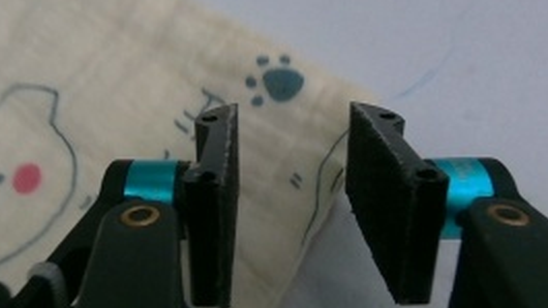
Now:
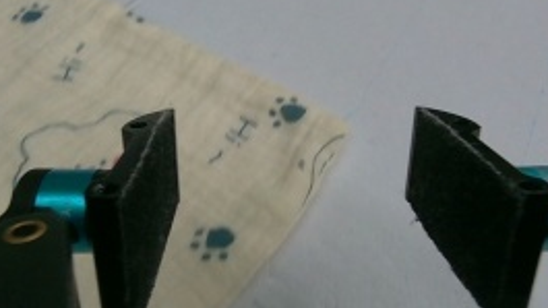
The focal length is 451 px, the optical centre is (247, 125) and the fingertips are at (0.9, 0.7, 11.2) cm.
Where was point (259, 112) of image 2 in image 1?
[230, 81]
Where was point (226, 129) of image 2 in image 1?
[177, 111]
